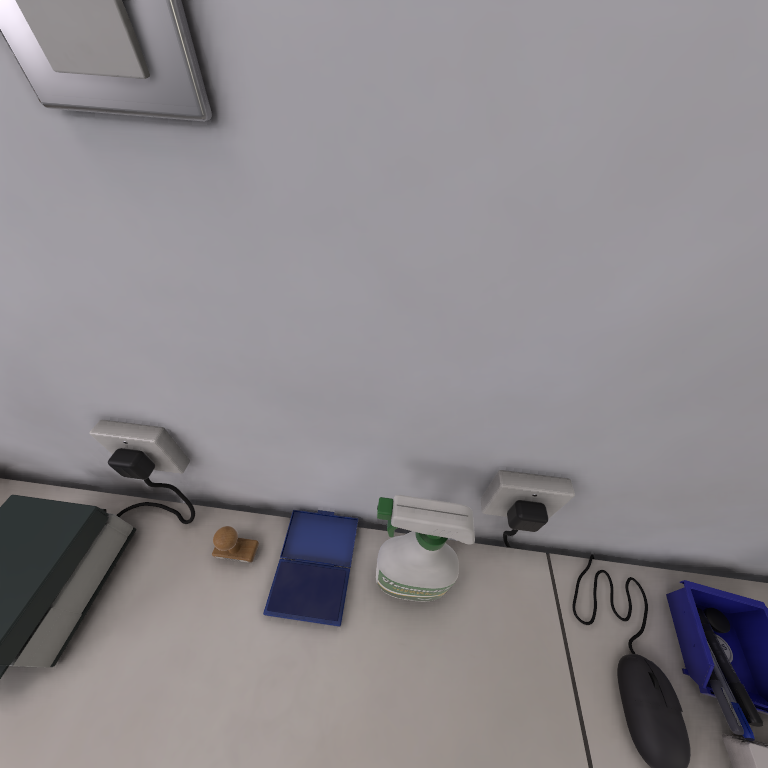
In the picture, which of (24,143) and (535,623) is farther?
(535,623)

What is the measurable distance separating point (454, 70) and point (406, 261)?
0.090 m

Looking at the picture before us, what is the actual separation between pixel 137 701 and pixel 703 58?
0.723 metres

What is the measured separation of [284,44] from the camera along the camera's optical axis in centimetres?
14.3

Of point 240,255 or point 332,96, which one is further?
point 240,255

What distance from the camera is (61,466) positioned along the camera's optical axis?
1.770 ft

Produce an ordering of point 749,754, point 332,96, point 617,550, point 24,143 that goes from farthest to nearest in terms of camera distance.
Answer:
point 617,550, point 749,754, point 24,143, point 332,96

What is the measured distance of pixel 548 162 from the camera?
6.43 inches

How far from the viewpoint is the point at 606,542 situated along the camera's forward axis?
509mm

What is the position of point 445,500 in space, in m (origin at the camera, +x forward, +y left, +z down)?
(0.465, -0.087, 0.165)

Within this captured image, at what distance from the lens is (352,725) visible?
393 millimetres

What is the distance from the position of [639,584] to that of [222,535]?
2.060 feet

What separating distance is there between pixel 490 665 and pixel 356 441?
1.176 feet

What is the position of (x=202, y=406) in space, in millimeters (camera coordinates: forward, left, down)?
(360, 199, 25)

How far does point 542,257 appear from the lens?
0.650 feet

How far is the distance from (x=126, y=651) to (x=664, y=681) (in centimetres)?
68.8

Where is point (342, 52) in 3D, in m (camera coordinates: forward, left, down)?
(0.143, 0.018, -0.145)

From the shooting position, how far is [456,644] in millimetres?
449

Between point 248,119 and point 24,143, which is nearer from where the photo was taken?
point 248,119

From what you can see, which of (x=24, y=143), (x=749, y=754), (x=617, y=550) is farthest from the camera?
(x=617, y=550)

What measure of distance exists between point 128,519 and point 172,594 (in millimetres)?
155

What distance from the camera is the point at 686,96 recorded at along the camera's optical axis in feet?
0.462

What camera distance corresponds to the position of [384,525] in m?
0.567
